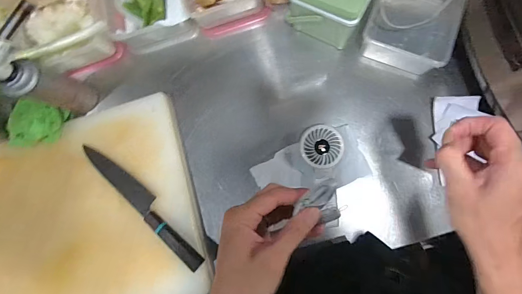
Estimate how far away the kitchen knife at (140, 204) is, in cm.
59.1
